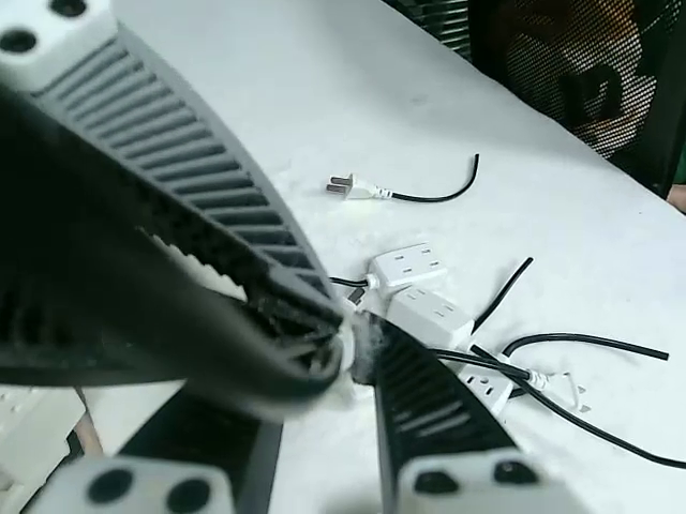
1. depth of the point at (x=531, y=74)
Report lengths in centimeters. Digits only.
50.9
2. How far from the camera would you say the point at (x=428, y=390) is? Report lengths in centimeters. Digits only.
10.0
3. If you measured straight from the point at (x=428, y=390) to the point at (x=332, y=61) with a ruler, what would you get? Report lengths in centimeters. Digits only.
50.7
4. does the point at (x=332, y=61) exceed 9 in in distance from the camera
Yes.
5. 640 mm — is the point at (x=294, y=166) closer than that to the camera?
Yes.
